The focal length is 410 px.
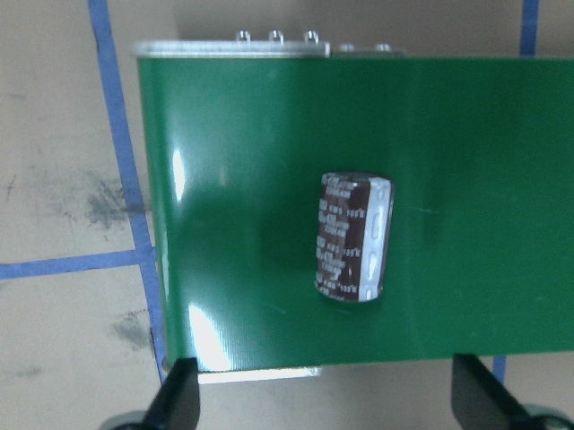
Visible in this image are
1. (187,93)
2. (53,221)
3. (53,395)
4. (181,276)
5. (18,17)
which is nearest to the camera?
(187,93)

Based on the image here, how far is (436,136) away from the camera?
0.191 m

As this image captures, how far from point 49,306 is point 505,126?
285mm

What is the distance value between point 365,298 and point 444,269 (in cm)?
4.6

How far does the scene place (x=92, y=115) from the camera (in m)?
0.238

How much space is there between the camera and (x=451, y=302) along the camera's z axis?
0.690 feet

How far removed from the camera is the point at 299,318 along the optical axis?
0.673 ft

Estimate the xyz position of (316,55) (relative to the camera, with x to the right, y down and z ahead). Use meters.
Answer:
(0.011, -0.067, 0.174)

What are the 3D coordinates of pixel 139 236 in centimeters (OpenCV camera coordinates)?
(-9.5, 1.4, 26.0)

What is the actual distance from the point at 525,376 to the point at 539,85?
0.230 metres

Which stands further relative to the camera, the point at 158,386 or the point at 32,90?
the point at 158,386

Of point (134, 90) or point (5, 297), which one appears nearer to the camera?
point (134, 90)

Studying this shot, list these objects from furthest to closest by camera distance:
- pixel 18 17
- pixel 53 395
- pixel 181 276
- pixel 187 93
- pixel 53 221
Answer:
pixel 53 395 > pixel 53 221 > pixel 18 17 > pixel 181 276 > pixel 187 93

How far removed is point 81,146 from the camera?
0.795 ft

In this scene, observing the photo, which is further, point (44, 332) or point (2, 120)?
point (44, 332)

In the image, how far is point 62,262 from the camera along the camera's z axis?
0.855 ft

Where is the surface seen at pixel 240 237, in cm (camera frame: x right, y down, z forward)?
(-2.3, 1.1, 19.3)

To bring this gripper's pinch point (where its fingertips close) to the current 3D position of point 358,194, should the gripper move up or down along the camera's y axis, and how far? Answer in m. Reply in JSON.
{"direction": "up", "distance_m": 0.067}

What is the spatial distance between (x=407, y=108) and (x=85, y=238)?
0.667 ft

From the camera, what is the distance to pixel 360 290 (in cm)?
19.0

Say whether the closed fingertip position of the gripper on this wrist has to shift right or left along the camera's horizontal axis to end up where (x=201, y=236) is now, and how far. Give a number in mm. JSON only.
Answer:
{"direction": "left", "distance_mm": 53}

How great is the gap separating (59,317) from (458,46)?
0.301 m

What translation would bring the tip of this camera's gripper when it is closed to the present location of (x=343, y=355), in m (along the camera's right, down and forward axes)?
(0.015, 0.013, 0.050)

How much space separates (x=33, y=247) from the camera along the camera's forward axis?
0.257m

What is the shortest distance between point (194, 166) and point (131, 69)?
0.092m

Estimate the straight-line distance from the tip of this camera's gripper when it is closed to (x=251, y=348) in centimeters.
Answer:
5.6

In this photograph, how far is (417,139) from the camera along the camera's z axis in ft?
0.624
